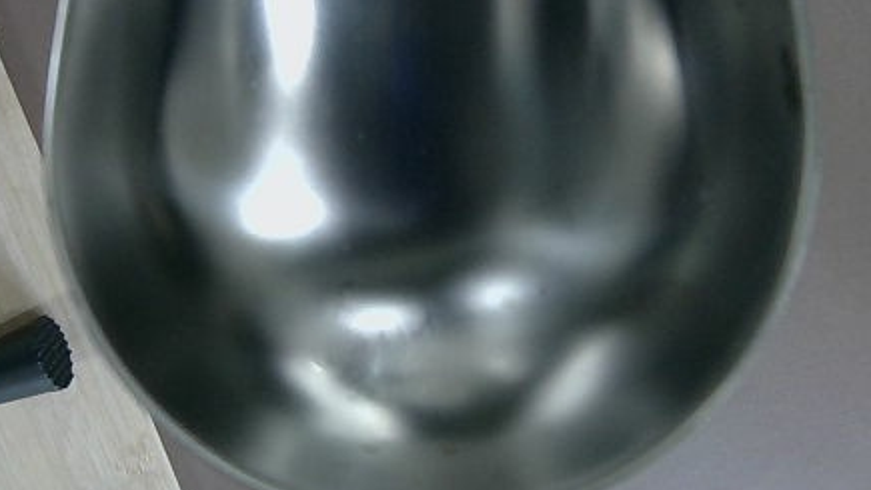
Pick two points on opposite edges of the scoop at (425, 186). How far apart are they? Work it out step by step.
Physical size: about 15.8 cm
Edge pixels: (51, 186), (809, 186)
Apparent size = 809 - 51 = 758 px
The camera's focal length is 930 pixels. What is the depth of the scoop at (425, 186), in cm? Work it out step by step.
Depth = focal length * physical size / apparent size = 930 * 15.8 / 758 = 19.4 cm
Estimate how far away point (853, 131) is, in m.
0.41
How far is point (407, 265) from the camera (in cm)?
18.8
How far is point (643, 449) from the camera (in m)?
0.18
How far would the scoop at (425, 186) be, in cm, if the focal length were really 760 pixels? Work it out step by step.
Depth = focal length * physical size / apparent size = 760 * 15.8 / 758 = 15.8 cm
